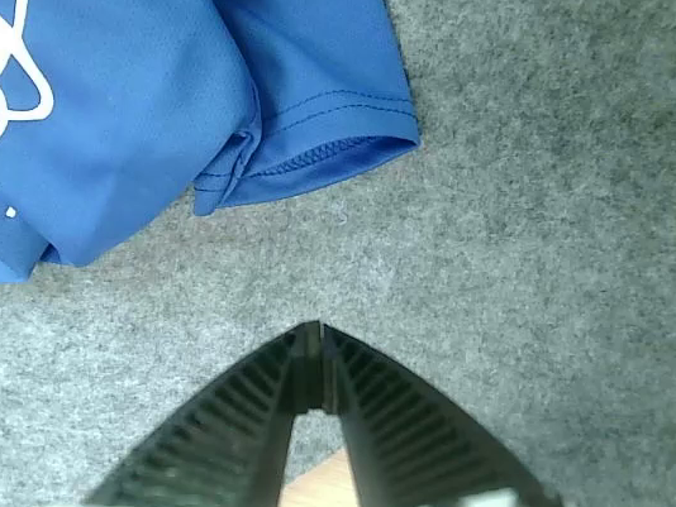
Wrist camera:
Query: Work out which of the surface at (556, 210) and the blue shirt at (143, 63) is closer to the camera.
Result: The blue shirt at (143, 63).
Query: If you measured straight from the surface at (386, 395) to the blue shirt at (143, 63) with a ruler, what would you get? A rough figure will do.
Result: 123 millimetres.
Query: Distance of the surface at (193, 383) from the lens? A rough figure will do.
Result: 244 millimetres.
